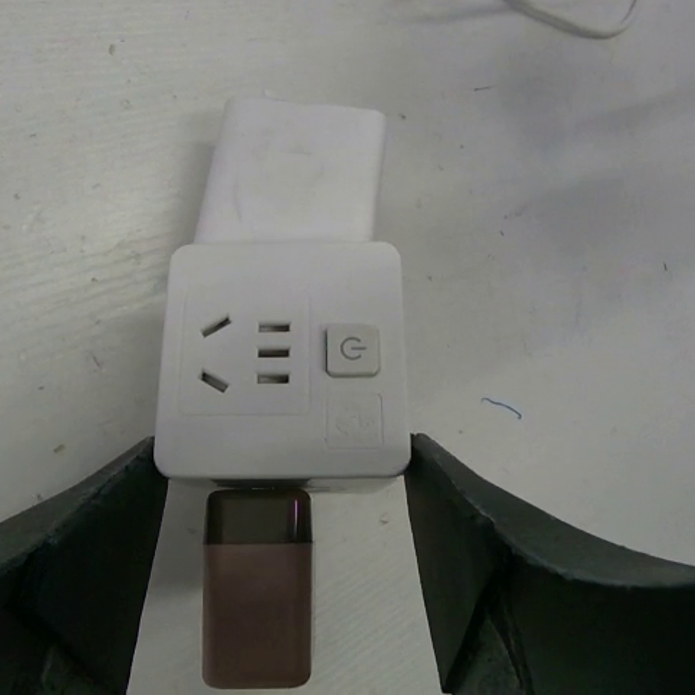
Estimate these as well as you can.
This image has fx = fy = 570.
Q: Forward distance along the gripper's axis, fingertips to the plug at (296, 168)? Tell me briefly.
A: 7.0 centimeters or so.
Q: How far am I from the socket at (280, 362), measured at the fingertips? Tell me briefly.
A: Approximately 2.7 centimeters.
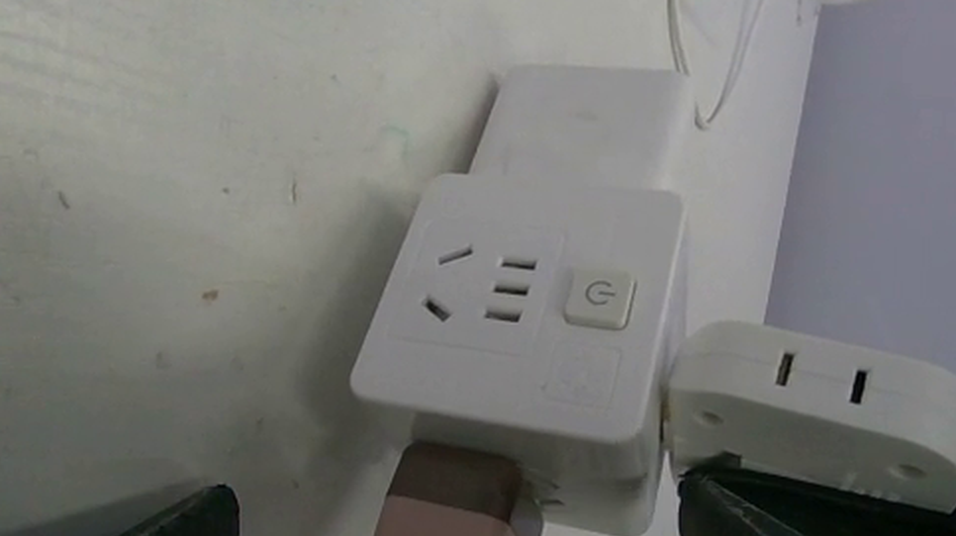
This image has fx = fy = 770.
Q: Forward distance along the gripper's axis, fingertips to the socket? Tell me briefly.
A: 2.9 centimeters or so.
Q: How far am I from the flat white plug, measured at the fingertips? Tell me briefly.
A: Approximately 6.9 centimeters.
